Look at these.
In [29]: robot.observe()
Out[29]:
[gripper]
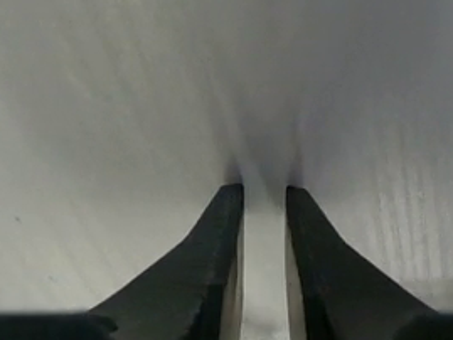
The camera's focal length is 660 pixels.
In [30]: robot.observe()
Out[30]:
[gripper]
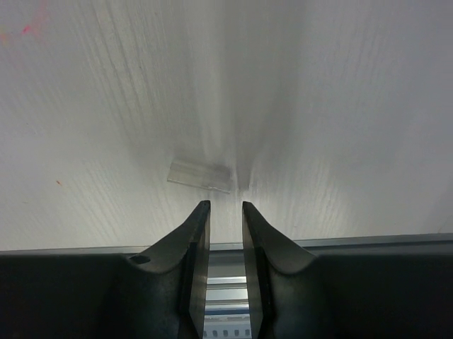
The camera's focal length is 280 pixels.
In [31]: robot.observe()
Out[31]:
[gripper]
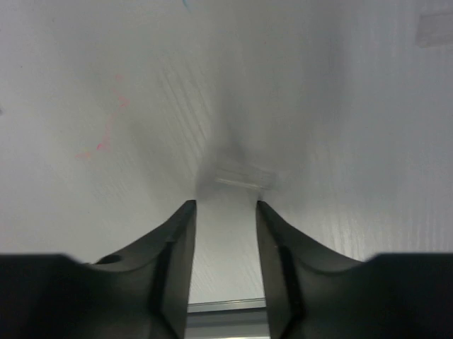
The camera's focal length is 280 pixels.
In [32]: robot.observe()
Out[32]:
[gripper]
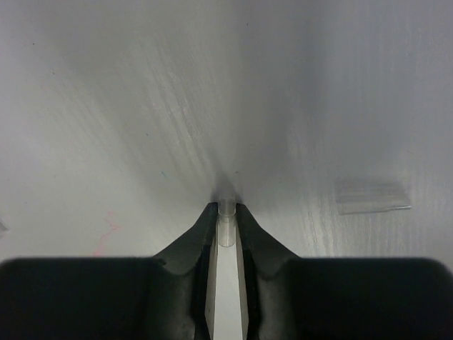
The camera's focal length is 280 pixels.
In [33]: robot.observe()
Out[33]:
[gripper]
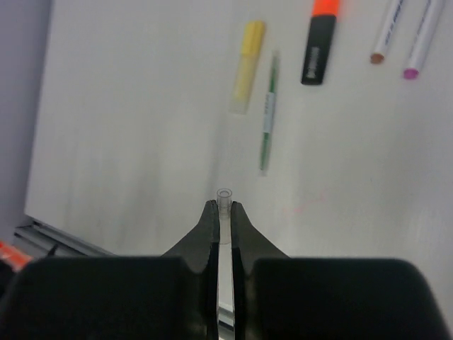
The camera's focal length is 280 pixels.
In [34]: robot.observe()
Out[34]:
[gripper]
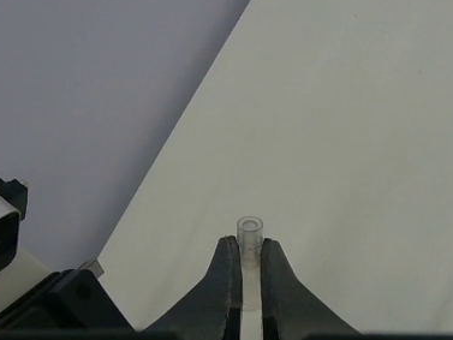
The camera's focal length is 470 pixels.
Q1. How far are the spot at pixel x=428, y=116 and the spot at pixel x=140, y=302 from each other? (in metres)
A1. about 0.428 m

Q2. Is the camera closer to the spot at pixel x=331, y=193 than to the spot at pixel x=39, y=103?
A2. yes

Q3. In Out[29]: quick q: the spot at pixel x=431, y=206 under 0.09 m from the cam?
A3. no

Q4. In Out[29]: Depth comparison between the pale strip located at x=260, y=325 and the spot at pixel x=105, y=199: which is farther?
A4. the pale strip located at x=260, y=325

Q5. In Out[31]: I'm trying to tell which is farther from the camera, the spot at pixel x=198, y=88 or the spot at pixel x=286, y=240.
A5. the spot at pixel x=198, y=88

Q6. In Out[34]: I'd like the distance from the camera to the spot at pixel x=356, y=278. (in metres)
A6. about 0.437 m

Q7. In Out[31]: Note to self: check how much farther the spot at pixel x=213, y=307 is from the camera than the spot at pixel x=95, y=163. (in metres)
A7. about 0.054 m

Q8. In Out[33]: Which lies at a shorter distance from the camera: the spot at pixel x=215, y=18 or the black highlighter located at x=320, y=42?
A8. the black highlighter located at x=320, y=42

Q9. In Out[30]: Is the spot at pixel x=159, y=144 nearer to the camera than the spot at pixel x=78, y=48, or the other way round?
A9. the spot at pixel x=78, y=48

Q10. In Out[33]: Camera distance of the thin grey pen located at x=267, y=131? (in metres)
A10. about 0.333 m

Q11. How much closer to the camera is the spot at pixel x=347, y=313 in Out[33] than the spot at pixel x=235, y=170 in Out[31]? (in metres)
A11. 0.114 m

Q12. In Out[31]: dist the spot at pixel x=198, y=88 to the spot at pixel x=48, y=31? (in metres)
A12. about 0.071 m

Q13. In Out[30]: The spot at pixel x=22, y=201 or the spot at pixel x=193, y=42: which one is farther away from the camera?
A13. the spot at pixel x=22, y=201

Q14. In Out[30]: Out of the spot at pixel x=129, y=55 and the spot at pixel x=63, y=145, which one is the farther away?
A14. the spot at pixel x=63, y=145

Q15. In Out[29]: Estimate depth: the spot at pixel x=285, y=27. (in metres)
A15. about 0.122 m

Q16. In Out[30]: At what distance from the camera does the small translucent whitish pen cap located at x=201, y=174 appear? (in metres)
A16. about 0.148 m

